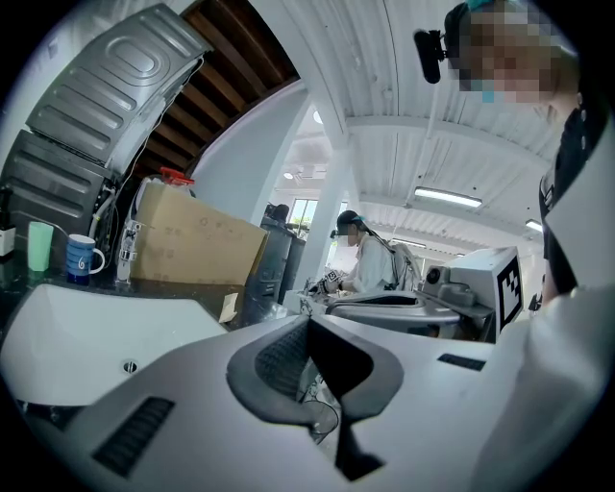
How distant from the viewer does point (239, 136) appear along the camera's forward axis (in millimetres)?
1299

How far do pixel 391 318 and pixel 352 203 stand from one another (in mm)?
3394

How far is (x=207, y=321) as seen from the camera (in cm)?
29.8

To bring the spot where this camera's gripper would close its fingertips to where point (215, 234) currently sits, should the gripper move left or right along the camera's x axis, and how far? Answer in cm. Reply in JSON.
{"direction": "left", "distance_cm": 36.0}

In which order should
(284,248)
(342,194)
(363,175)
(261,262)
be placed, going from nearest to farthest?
1. (261,262)
2. (284,248)
3. (342,194)
4. (363,175)

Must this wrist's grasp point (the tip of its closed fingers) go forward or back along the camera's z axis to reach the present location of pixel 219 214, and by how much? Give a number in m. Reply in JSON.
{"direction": "forward", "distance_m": 0.376}

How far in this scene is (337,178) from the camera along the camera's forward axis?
1644 mm

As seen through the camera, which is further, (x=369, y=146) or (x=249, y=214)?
(x=369, y=146)

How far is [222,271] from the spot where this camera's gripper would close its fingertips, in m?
0.601

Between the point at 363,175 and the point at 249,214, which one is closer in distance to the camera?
the point at 249,214

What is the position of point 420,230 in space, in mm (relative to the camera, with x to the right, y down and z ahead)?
(3371, -473, 3709)

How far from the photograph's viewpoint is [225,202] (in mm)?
1059

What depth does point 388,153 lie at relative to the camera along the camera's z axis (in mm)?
1771

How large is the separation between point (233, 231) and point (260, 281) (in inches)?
28.28

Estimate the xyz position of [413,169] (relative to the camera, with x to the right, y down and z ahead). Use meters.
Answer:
(1.683, -1.219, 1.855)

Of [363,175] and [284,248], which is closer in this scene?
[284,248]

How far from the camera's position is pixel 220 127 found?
1224 mm

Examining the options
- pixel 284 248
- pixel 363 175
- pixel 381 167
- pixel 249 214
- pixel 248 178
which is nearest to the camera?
pixel 249 214

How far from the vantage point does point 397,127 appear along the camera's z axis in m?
1.163

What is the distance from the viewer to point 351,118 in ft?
4.566

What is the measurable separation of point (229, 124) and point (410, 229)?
191.77 inches

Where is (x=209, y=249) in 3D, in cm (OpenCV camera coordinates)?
(-37.7, 1.3, 49.0)

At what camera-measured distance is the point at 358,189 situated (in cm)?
281.0

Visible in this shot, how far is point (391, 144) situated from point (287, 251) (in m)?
2.012

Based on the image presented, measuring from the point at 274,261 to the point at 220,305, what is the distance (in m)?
0.933

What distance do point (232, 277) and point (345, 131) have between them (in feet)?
6.265

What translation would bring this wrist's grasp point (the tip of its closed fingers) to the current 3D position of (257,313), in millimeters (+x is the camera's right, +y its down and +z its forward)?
(-173, 166, 319)
